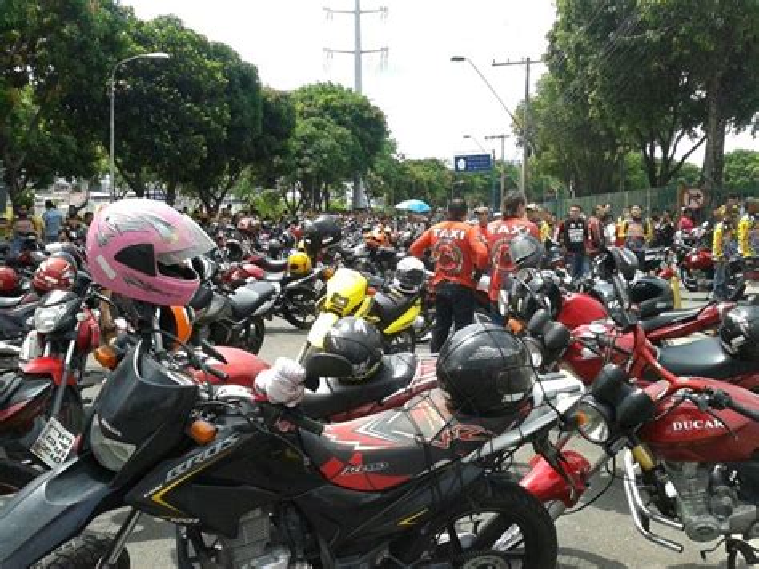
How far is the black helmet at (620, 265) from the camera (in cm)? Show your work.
Edges: (597, 267), (638, 267)
True span ≈ 21.2 cm
Span in the image = 638 - 597 = 41 px
Focal length ≈ 830 px
Distance = focal length · true span / span in the image = 830 · 21.2 / 41 = 429.2 cm
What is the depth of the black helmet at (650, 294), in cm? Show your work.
Edges: (629, 295), (673, 295)
True span ≈ 29.7 cm
Span in the image = 673 - 629 = 44 px
Distance = focal length · true span / span in the image = 830 · 29.7 / 44 = 560.2 cm
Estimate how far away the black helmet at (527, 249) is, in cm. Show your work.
Edges: (508, 251), (545, 251)
True span ≈ 23.8 cm
Span in the image = 545 - 508 = 37 px
Distance = focal length · true span / span in the image = 830 · 23.8 / 37 = 533.9 cm
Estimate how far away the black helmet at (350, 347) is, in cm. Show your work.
Edges: (353, 316), (353, 382)
True span ≈ 31.4 cm
Span in the image = 382 - 316 = 66 px
Distance = focal length · true span / span in the image = 830 · 31.4 / 66 = 394.9 cm
